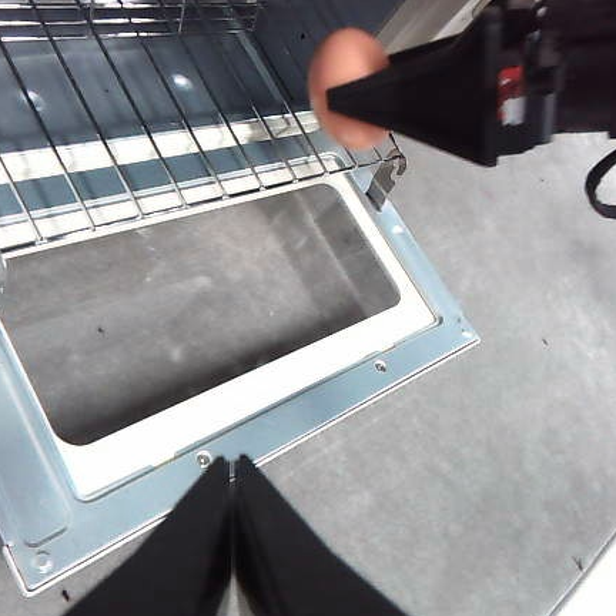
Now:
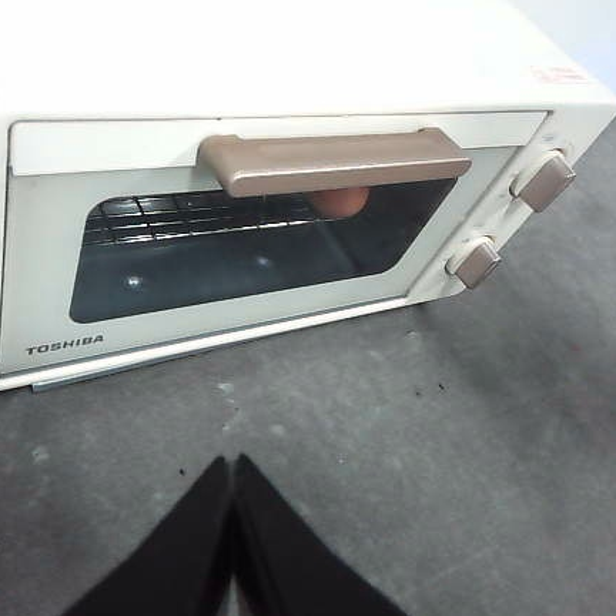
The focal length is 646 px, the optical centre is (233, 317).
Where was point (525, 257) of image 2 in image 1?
hidden
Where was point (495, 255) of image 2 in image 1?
hidden
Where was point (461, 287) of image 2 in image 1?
hidden
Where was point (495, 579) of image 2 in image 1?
[416, 426]
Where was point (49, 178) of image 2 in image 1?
out of view
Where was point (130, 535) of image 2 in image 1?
[45, 403]
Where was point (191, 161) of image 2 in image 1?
out of view
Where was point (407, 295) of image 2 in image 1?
hidden
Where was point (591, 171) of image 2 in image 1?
hidden
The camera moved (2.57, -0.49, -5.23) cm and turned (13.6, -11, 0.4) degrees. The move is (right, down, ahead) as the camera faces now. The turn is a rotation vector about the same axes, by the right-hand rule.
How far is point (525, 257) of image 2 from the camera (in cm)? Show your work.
In image 1: hidden, so can't triangulate
Estimated depth ≈ 62.9 cm
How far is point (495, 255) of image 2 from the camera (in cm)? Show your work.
In image 1: hidden, so can't triangulate
Estimated depth ≈ 44.3 cm
